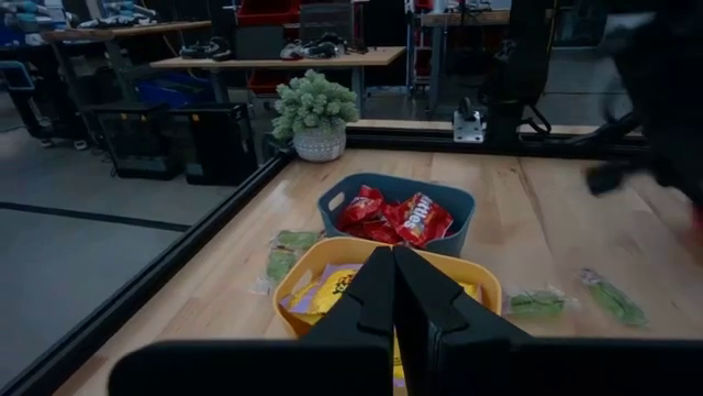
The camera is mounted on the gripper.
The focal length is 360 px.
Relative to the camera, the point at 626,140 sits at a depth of 22.9 in.
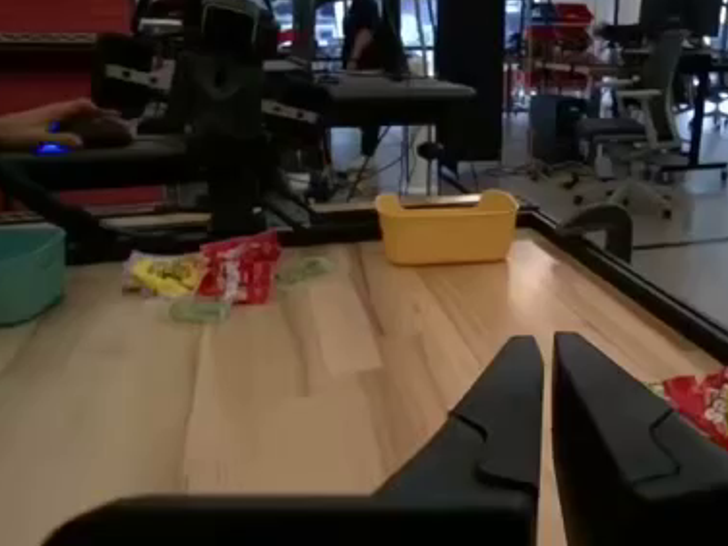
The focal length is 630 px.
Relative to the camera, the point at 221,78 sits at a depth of 21.5 in.
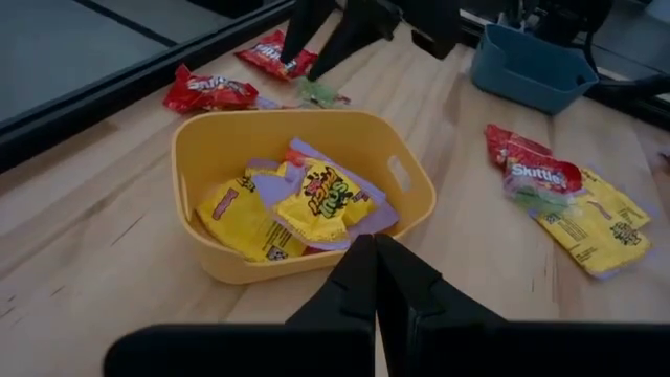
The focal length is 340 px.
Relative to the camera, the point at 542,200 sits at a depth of 12.6 in.
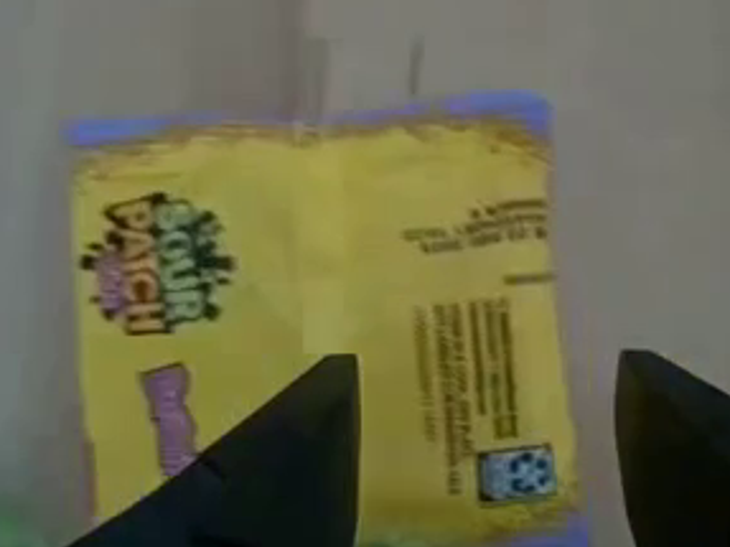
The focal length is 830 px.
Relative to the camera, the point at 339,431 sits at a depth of 3.5 in.
